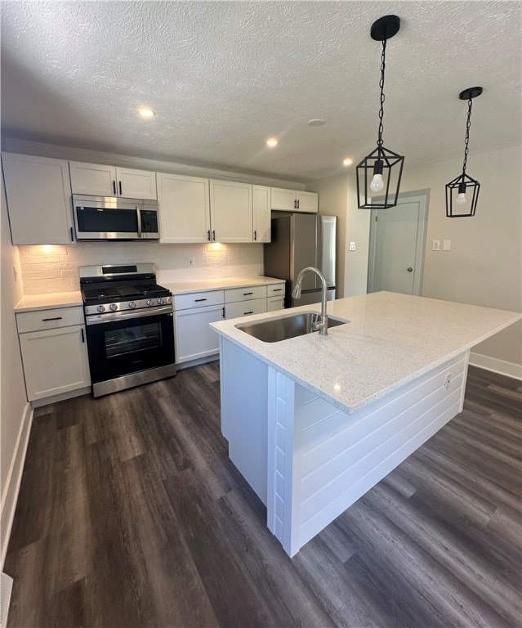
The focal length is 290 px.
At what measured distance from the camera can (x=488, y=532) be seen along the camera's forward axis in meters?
1.50

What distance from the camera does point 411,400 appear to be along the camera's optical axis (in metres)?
1.88

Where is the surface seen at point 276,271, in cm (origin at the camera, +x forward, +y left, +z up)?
(416, -22, 61)

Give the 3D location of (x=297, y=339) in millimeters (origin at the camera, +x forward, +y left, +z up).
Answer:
(1529, -191, -134)

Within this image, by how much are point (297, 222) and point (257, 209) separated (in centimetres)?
56

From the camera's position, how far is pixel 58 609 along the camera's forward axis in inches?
46.6

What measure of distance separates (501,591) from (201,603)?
1.26 meters

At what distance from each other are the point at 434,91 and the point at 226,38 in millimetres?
1361

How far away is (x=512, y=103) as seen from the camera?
2.06 m

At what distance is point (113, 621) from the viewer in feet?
3.74

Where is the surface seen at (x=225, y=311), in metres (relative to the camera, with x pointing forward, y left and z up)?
(3.54, 0.43, 0.02)

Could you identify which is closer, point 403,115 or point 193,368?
point 403,115

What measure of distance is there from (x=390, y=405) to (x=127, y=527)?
1569mm

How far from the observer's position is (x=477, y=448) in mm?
2096

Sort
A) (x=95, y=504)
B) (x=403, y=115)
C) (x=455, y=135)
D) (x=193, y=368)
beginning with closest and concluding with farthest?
(x=95, y=504)
(x=403, y=115)
(x=455, y=135)
(x=193, y=368)

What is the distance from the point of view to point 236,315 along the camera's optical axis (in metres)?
3.65

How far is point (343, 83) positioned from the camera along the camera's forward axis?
5.82 ft

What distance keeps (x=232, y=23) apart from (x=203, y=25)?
0.13m

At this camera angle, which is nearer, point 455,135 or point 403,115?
point 403,115

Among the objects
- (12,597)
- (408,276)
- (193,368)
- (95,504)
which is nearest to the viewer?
(12,597)

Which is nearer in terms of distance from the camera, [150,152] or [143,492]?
[143,492]

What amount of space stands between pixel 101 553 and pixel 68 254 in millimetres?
2660

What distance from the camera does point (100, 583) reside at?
1.27 m
